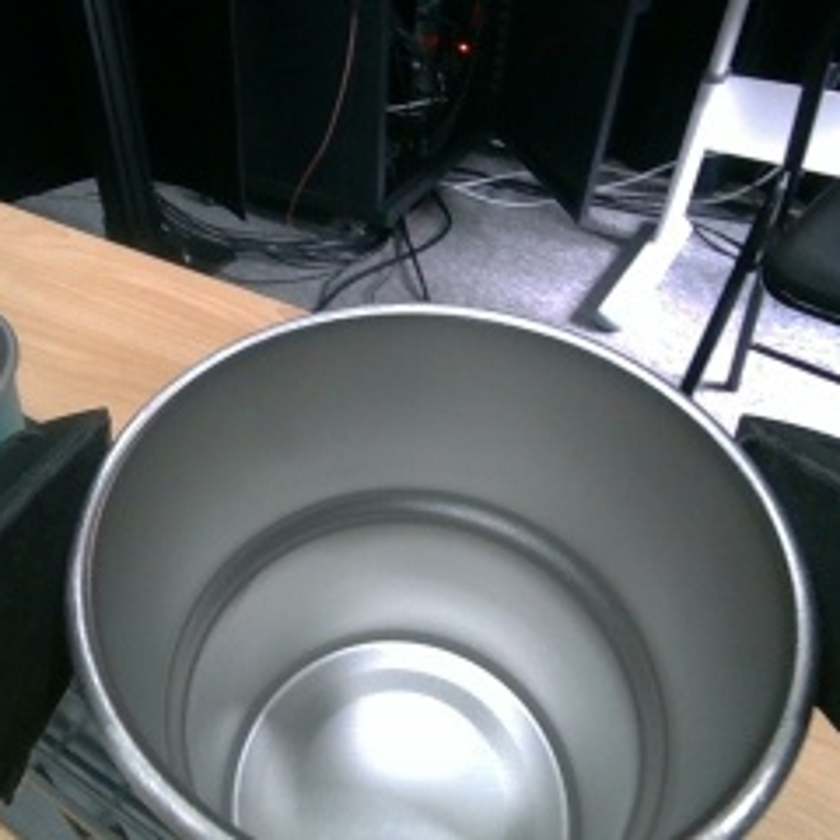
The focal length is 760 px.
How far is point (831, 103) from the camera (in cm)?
142.4
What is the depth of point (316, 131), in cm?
161.7
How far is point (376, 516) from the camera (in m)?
0.118
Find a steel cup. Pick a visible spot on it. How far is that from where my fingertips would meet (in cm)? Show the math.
Where the fingertips would meet: pixel (398, 463), depth ≈ 11.2 cm
Steel cup: pixel (439, 579), depth ≈ 12.0 cm
Forward = object depth − fingertip depth = 12.0 − 11.2 = 0.8 cm
Right of the fingertips ≈ 0.7 cm
Down from the fingertips ≈ 1.9 cm
Total distance = √(forward² + right² + down²) = √(0.8² + 0.7² + 1.9²) = 2.2 cm
